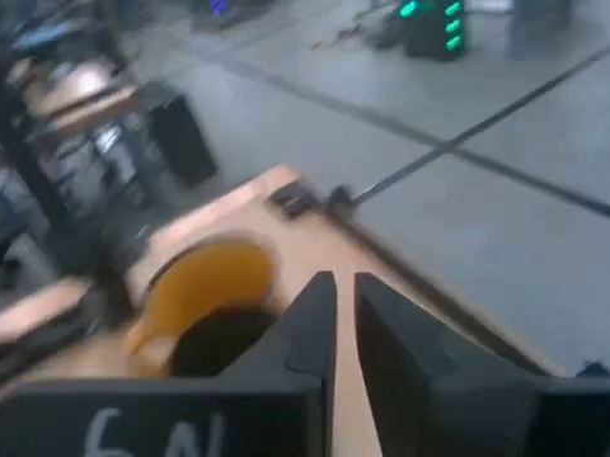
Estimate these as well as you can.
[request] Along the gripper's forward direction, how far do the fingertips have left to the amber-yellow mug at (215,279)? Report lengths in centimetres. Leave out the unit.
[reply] 24.0
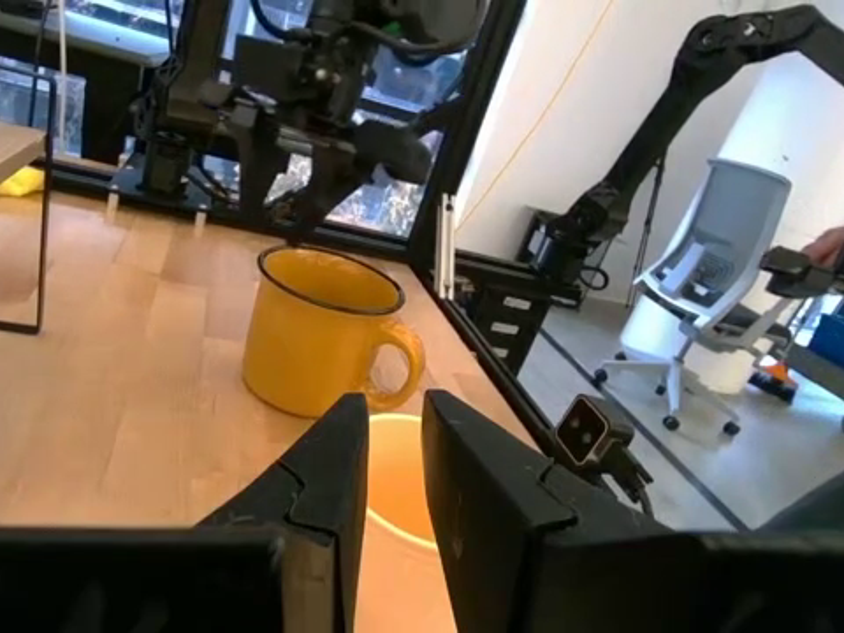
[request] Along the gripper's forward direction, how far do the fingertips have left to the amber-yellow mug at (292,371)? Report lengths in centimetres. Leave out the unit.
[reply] 27.5
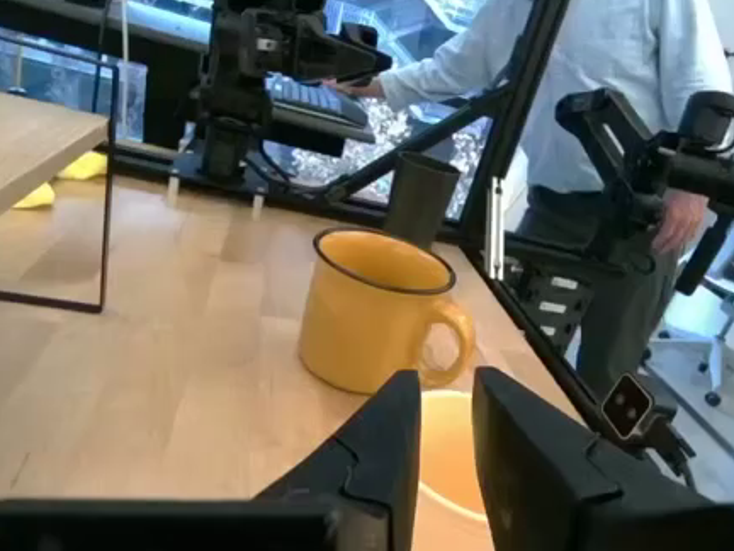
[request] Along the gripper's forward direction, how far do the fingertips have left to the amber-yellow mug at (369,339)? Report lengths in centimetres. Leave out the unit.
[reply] 27.3
